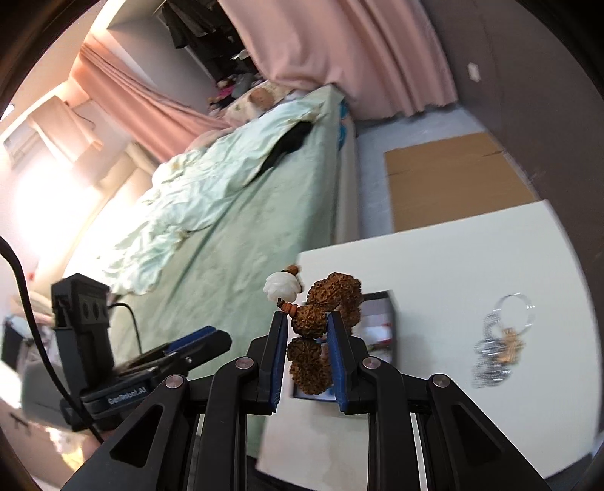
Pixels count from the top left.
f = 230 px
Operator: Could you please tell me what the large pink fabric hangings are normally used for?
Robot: Screening off a space or blocking light
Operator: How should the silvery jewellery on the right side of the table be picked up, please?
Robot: Gently, without tangling or pulling its parts
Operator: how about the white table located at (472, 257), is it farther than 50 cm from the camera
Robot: nope
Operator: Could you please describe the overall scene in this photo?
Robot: The view shows a bedroom with a green-sheeted bed, a rumpled blanket and pink curtains. In the foreground, a black gripper is over a white table, with a string of rough brown beads between its jaws and some silvery jewellery lying to the right. A flat piece of brown cardboard lies on the floor beyond the table.
